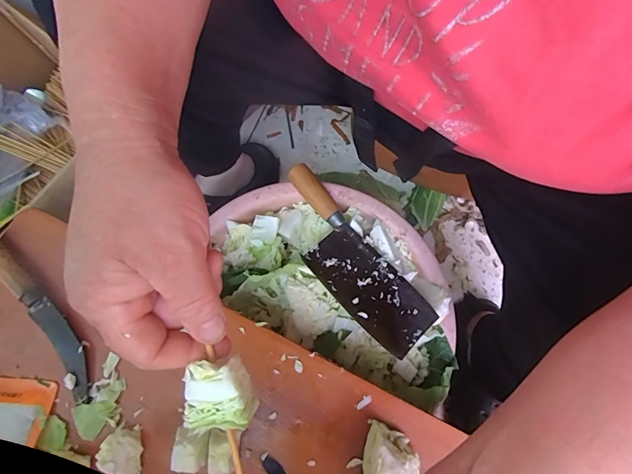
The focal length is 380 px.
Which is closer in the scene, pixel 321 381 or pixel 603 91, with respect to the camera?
pixel 603 91

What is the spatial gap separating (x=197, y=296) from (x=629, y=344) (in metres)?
0.209

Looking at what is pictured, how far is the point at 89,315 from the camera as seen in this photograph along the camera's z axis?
17.5cm

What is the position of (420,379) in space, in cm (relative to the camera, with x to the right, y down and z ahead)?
(13.4, 18.3, 48.8)

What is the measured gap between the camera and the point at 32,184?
2.118ft

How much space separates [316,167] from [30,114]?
512 mm

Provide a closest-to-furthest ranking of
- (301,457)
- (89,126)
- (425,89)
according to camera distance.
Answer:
(89,126) → (425,89) → (301,457)

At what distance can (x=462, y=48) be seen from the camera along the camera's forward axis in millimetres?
165

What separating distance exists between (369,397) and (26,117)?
0.723 metres

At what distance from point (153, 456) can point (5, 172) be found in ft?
1.780

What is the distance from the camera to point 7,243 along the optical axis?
0.396 m

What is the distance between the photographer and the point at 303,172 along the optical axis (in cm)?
50.8

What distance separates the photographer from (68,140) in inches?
26.77

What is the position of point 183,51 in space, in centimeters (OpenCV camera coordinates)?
(-7.8, -11.0, 22.4)

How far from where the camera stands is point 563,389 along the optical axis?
7.69 inches

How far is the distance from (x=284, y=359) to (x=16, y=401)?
25.9 centimetres

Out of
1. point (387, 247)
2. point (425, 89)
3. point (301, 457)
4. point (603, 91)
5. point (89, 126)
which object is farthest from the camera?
point (387, 247)

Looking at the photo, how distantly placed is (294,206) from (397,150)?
23.3cm

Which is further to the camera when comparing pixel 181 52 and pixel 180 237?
pixel 181 52

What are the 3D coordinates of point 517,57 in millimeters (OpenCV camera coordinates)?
(84, -75, 159)

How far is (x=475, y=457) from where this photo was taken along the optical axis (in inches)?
8.24

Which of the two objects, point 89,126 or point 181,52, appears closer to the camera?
point 89,126

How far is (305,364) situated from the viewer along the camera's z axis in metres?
0.387
